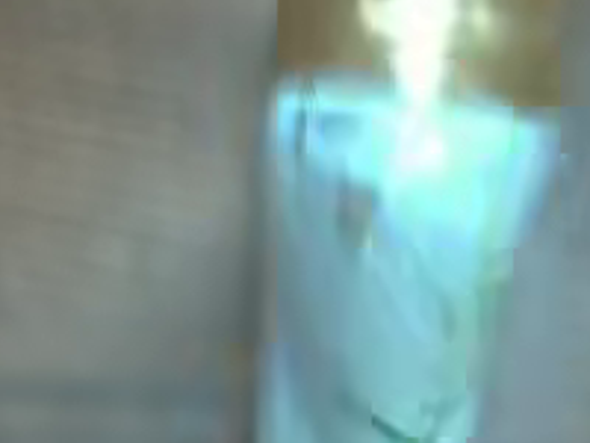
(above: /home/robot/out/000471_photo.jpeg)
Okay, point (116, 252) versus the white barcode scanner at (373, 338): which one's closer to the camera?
The white barcode scanner at (373, 338)
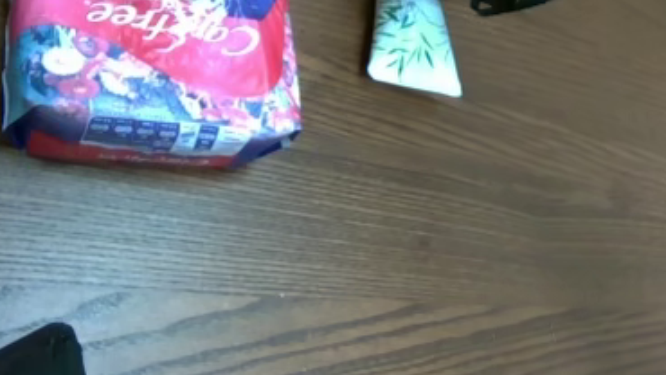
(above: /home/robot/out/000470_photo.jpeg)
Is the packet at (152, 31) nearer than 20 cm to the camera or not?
No
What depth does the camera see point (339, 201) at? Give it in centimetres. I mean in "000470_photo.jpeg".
36 cm
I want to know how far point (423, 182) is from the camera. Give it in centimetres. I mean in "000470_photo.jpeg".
40 cm
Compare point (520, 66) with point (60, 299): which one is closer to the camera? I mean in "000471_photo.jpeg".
Point (520, 66)
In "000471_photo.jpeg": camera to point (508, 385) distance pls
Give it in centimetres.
21 cm
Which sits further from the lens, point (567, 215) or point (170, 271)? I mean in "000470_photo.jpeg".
Point (567, 215)
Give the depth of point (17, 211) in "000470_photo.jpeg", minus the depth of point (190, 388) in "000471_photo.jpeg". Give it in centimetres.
6 cm
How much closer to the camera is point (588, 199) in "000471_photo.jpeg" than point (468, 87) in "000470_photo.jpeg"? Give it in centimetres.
25 cm
